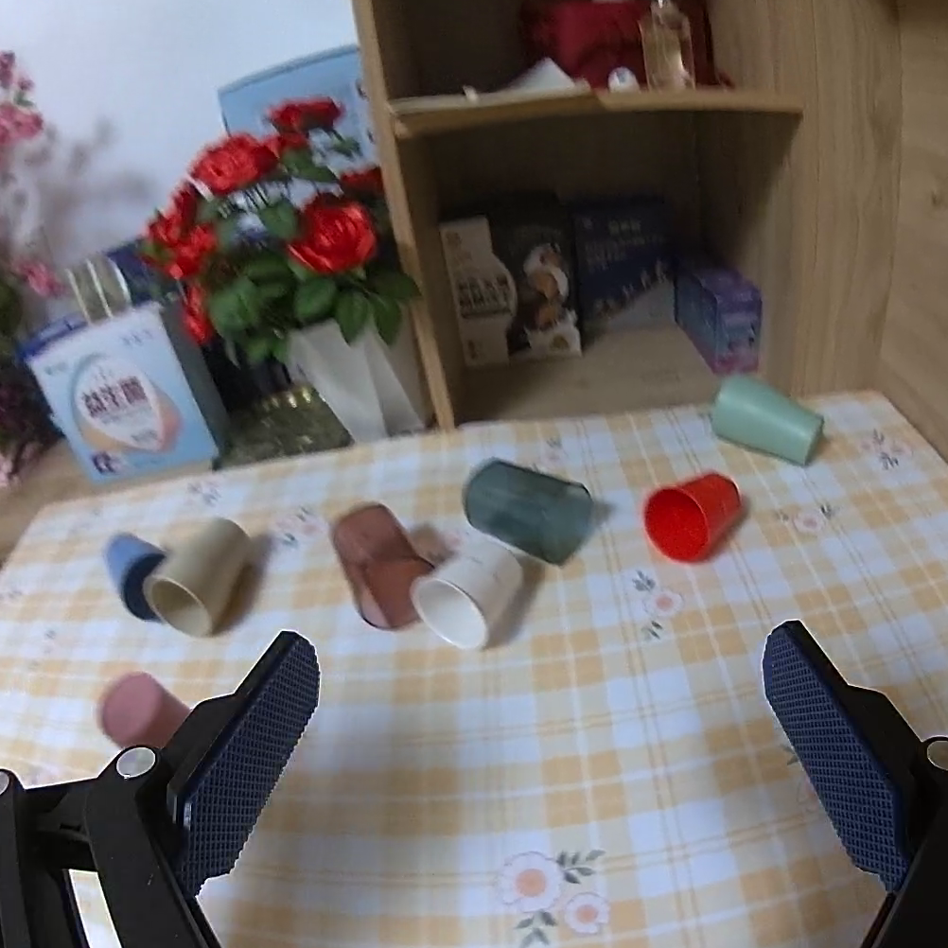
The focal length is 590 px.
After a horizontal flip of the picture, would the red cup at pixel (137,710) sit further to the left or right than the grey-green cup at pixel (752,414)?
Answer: right
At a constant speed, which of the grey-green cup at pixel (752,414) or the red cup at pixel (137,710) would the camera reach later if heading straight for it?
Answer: the grey-green cup
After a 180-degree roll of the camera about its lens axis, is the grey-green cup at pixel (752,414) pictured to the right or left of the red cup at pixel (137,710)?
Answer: left
